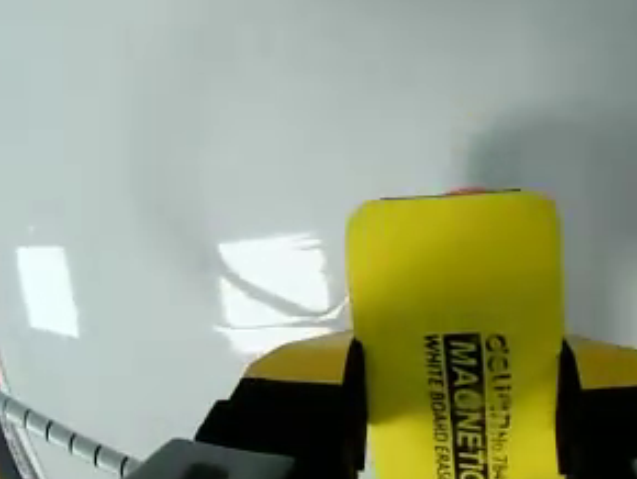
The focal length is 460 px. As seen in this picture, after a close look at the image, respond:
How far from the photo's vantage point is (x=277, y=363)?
0.100 m

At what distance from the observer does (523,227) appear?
0.302 feet

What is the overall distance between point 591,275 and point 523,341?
95mm

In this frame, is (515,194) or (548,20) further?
(548,20)

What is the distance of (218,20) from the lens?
7.69 inches

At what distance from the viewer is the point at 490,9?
158 millimetres

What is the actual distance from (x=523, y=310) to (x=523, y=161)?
9.2 centimetres

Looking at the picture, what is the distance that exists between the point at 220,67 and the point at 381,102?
0.252 feet

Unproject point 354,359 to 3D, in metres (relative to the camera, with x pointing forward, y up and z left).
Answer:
(0.102, -0.027, -0.007)

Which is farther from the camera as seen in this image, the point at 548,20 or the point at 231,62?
the point at 231,62

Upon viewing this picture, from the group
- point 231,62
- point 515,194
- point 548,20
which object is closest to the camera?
point 515,194

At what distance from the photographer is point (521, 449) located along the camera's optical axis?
93mm

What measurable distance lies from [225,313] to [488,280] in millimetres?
146

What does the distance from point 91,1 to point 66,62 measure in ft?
0.121

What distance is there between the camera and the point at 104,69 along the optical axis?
220 mm

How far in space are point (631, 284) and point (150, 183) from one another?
8.67 inches

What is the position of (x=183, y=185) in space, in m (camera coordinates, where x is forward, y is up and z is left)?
(0.210, 0.022, 0.064)

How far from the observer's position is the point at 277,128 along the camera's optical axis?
19.2cm

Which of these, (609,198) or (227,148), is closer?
(609,198)

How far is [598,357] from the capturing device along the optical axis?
0.082 m

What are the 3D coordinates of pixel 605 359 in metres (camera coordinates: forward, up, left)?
(0.081, -0.028, -0.056)

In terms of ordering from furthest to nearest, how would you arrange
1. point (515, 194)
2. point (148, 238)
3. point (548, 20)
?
1. point (148, 238)
2. point (548, 20)
3. point (515, 194)

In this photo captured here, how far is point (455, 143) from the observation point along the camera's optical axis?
171 millimetres
